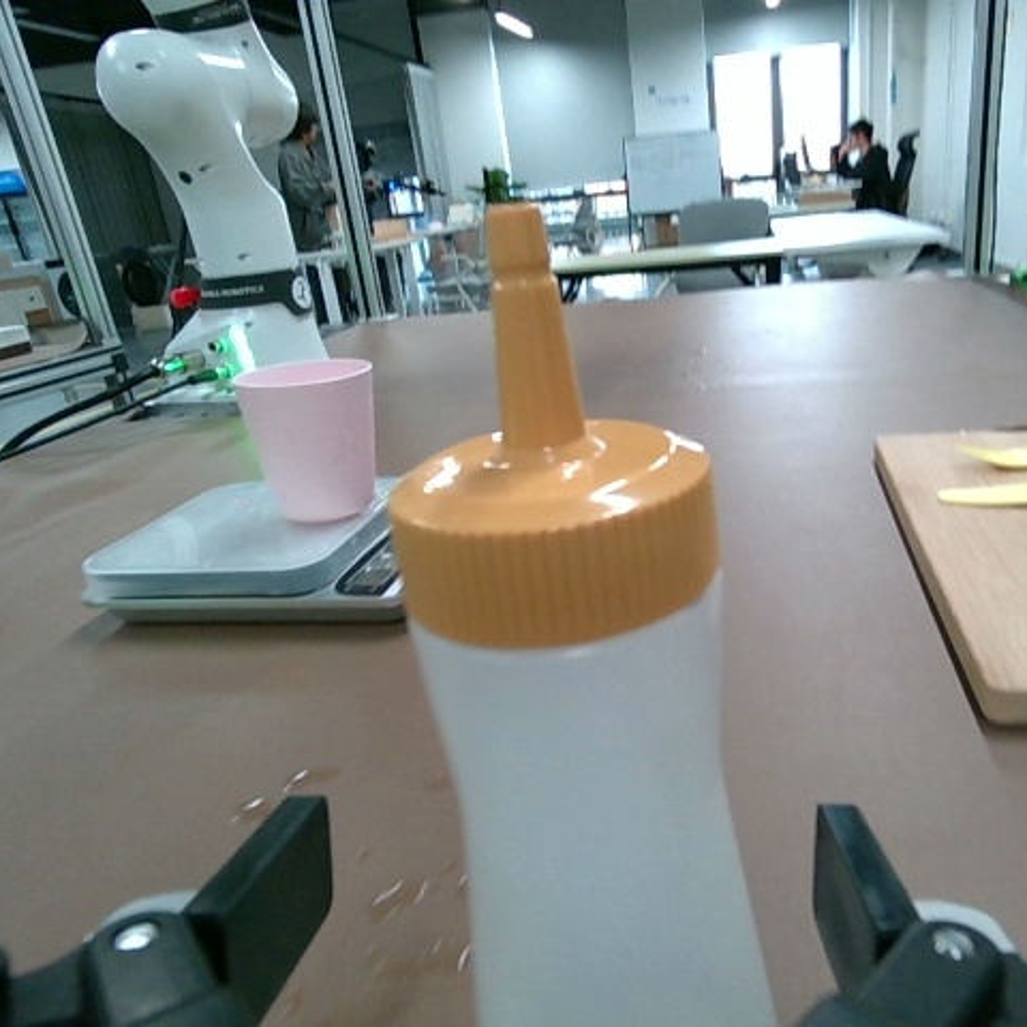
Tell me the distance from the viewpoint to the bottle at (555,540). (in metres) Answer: approx. 0.109 metres
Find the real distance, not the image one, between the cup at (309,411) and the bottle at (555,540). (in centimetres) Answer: approx. 37.8 centimetres
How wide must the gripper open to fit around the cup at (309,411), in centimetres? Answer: approx. 6.3 centimetres
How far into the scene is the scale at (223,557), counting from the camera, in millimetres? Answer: approx. 446 millimetres
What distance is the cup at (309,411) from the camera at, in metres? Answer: approx. 0.444 metres
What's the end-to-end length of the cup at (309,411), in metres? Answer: approx. 0.097 metres
